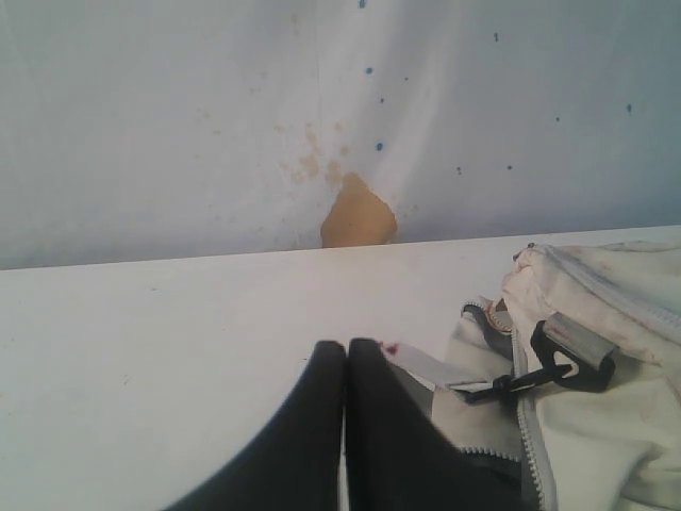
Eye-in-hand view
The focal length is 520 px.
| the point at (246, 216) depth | 31.2in |
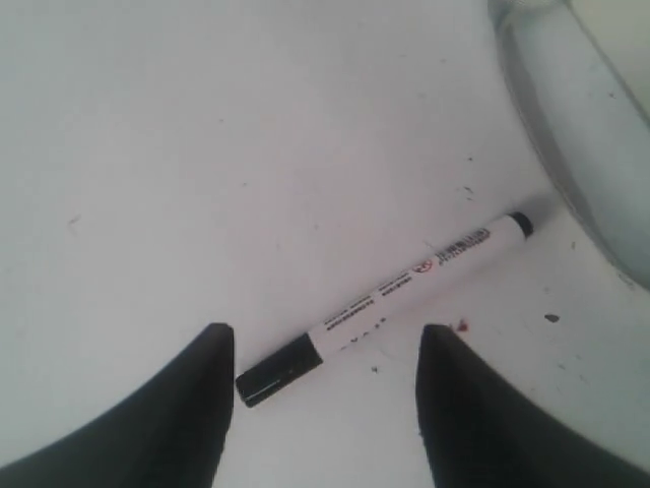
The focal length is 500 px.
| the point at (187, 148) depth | 8.5in |
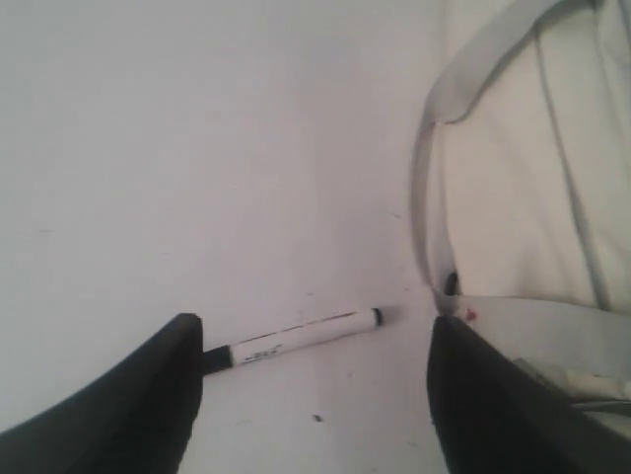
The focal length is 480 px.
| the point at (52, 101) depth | 13.8in |
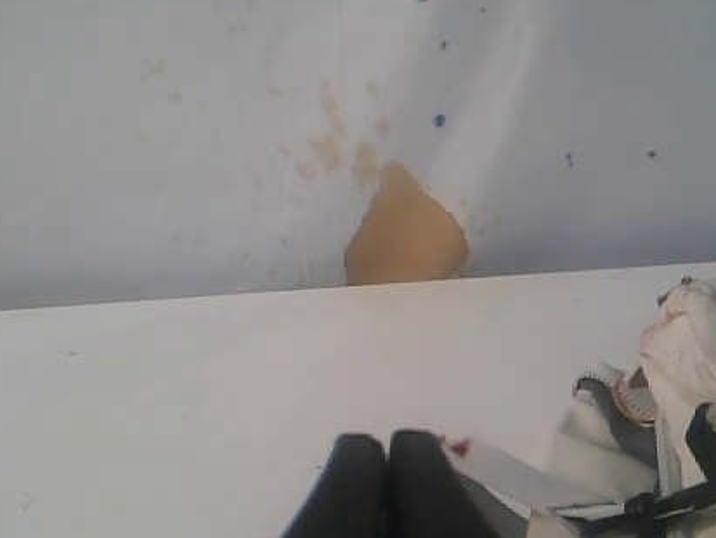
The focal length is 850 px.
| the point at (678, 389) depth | 14.1in |
